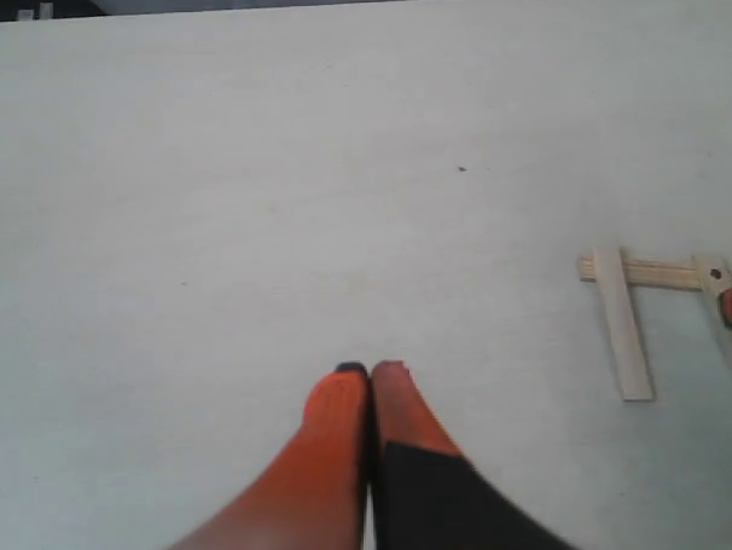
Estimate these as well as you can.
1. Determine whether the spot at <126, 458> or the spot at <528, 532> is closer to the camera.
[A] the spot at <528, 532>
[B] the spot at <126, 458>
A
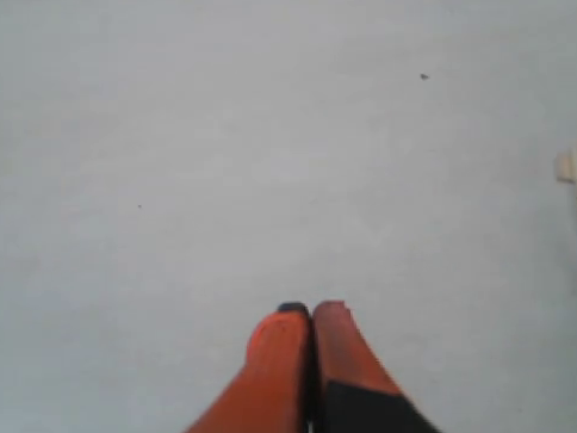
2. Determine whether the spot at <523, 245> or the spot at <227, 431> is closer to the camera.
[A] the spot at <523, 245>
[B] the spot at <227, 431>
B
